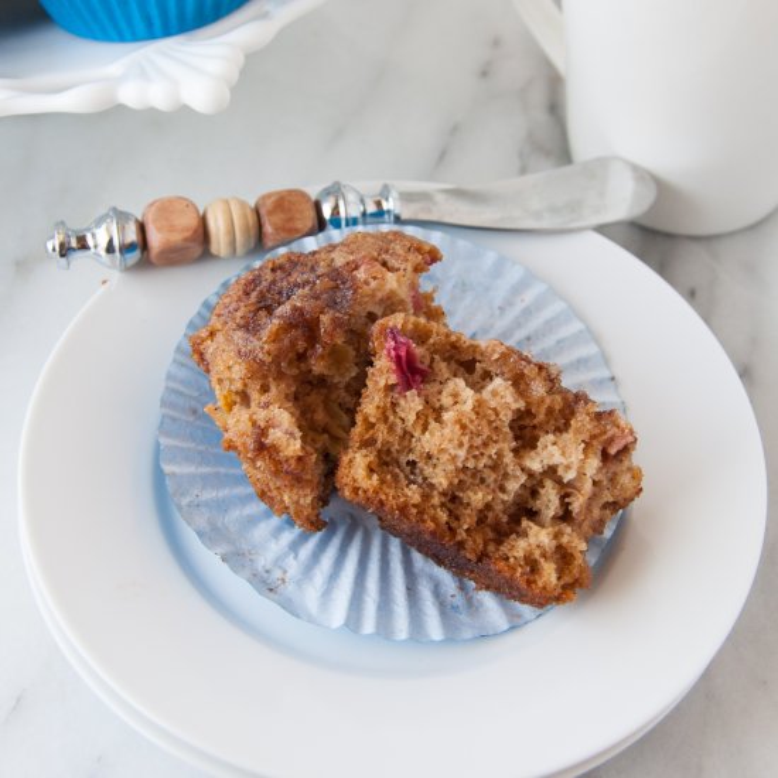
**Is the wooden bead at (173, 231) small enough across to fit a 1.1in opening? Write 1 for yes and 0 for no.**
1

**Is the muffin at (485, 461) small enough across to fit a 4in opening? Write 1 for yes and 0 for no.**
1

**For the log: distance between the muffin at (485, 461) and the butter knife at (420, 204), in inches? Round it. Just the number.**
4

